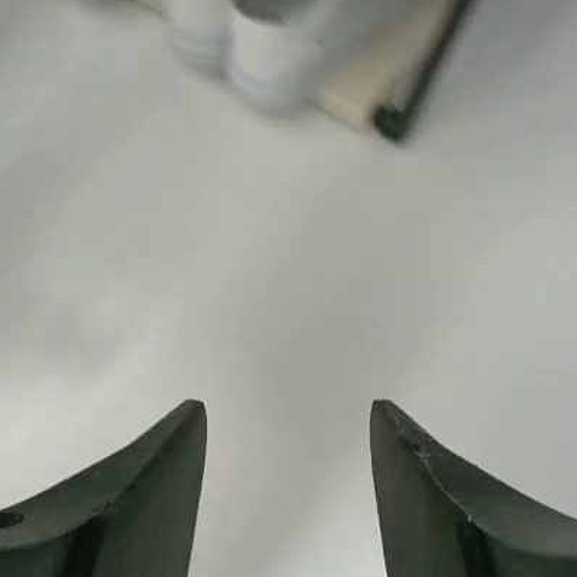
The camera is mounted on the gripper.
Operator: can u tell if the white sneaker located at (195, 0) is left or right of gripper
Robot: left
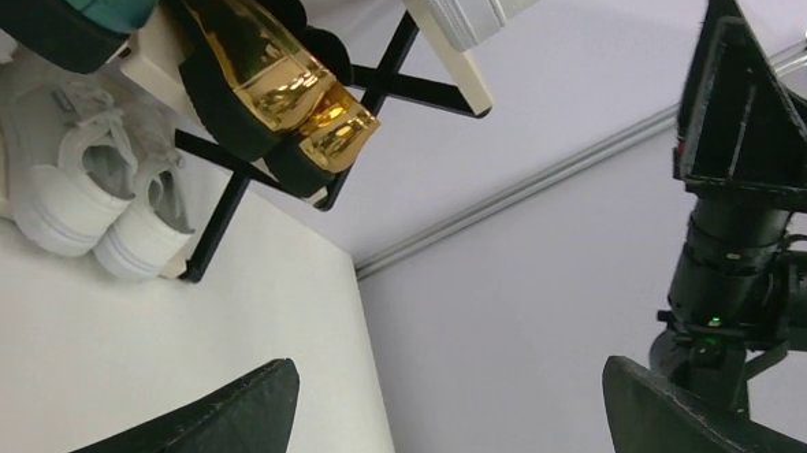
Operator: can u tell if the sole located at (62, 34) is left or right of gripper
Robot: left
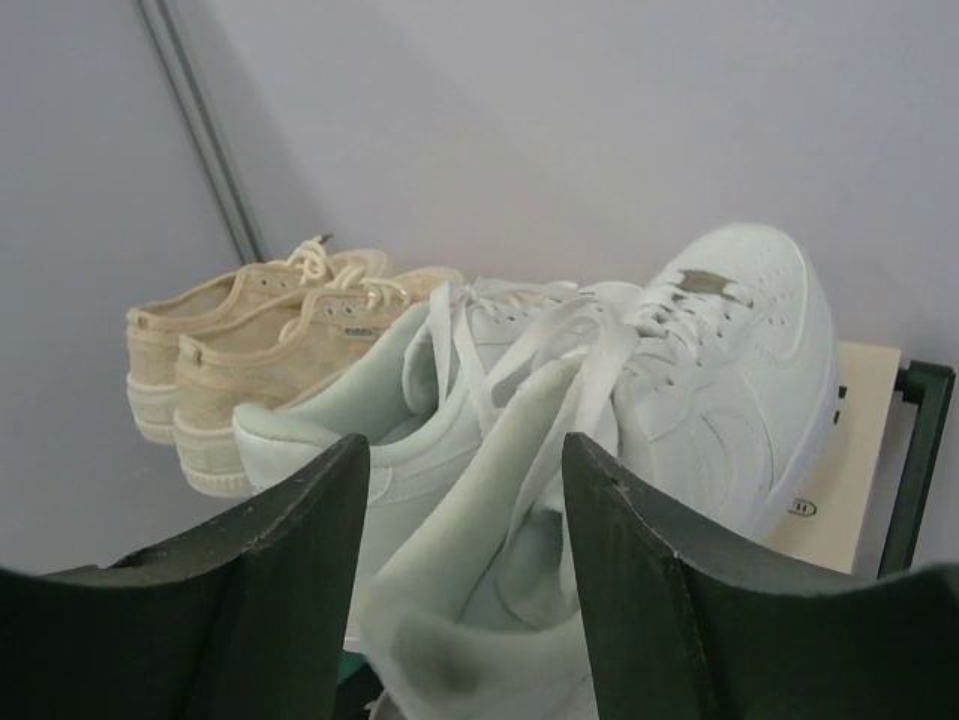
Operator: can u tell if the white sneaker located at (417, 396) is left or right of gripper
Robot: left
